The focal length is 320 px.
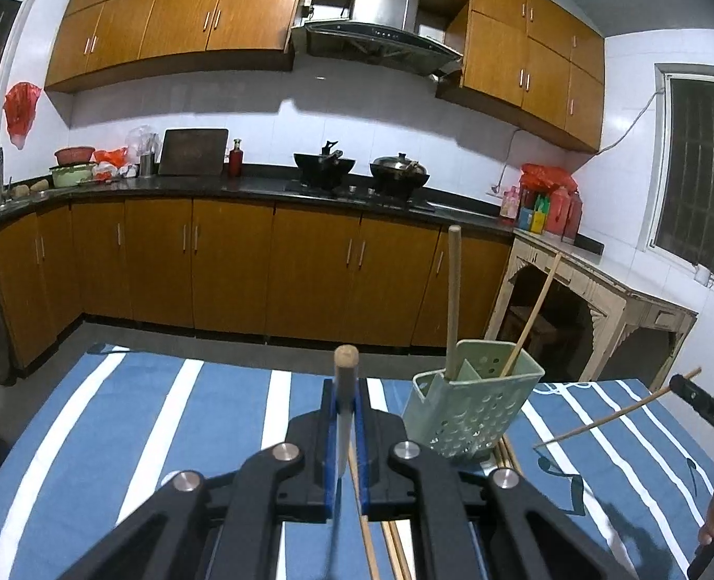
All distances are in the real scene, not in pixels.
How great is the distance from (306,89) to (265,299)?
124.0 centimetres

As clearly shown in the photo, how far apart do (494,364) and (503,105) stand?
1767 millimetres

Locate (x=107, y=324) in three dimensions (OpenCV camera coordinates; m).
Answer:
(-1.412, 0.170, 1.406)

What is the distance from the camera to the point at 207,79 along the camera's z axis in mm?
1474

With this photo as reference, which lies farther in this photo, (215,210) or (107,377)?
(215,210)

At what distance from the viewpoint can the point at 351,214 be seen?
1.366 meters

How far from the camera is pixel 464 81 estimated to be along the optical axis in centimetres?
135.0

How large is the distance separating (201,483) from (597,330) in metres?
1.192

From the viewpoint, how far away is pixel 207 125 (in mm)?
1587

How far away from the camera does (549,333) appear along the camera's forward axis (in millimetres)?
1216

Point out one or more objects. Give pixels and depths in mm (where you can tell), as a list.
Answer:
- chopstick [534, 314]: 326 mm
- thin stick [618, 414]
- wooden-handled utensil [453, 293]
- green perforated holder [471, 408]: 273 mm
- table run brown kitchen cabinets [231, 267]: 1382 mm

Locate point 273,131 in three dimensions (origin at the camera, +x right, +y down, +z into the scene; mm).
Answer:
(-473, -932, 1668)

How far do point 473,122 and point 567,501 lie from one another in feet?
6.830

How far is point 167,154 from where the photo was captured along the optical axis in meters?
1.557

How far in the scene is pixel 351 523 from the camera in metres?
0.242

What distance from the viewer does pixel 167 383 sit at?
1.174 ft

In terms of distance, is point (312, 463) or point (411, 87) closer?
point (312, 463)
